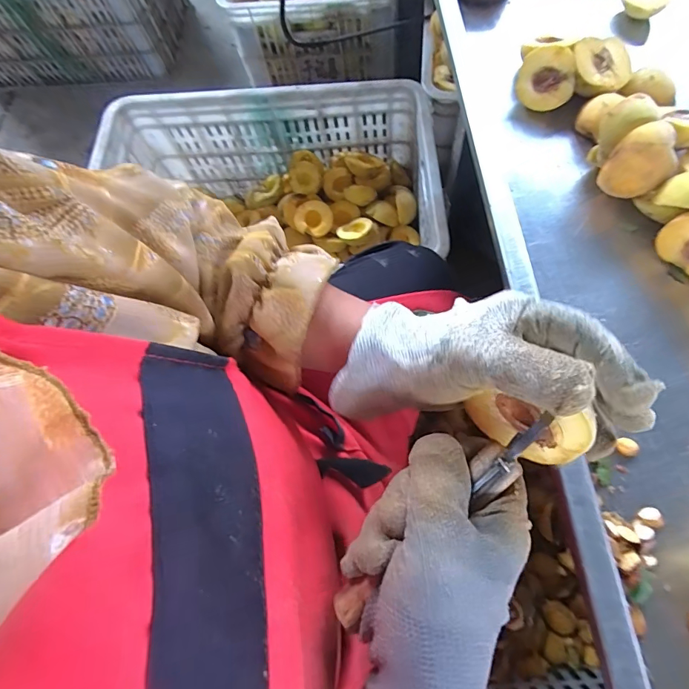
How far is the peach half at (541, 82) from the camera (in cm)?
47.9
